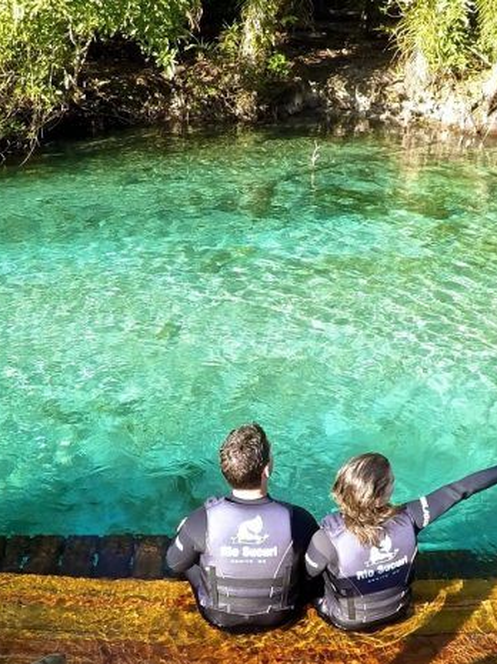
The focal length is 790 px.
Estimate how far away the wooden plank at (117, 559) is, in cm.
526.6
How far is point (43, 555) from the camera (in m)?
5.29
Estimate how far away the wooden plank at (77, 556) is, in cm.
528.1
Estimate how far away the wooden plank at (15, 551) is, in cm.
532.8
